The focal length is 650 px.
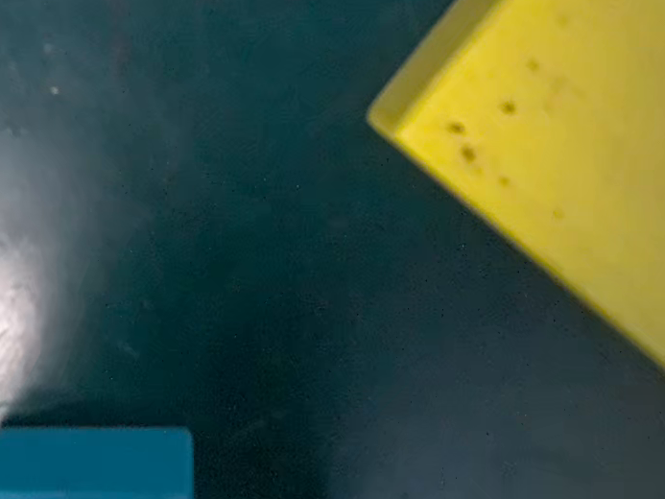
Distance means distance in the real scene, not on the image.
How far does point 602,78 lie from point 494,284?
2.9 cm

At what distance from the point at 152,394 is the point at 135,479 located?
1.4 centimetres

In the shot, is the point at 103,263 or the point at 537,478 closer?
the point at 103,263

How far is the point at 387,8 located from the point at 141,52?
0.099ft

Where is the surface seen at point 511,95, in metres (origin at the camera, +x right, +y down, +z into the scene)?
(0.017, -0.015, 0.074)

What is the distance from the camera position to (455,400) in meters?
0.10

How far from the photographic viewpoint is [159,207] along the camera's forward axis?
0.274ft

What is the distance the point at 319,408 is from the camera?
9.6cm

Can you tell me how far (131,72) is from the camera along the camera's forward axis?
7.8 cm

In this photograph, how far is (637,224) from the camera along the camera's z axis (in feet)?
0.27

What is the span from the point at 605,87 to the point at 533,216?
1.3 cm

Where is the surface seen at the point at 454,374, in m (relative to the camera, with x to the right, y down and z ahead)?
(0.015, 0.016, 0.098)

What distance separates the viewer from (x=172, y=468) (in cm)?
8.2

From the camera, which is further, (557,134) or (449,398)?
(449,398)

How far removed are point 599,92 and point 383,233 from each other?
2.8 cm

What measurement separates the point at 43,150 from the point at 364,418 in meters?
0.06

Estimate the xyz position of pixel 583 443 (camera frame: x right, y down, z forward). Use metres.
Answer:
(0.032, 0.025, 0.105)

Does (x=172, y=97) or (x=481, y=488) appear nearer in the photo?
(x=172, y=97)

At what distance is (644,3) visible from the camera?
2.93 inches

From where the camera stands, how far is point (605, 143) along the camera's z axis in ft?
0.26

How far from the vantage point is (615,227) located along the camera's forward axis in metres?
0.08
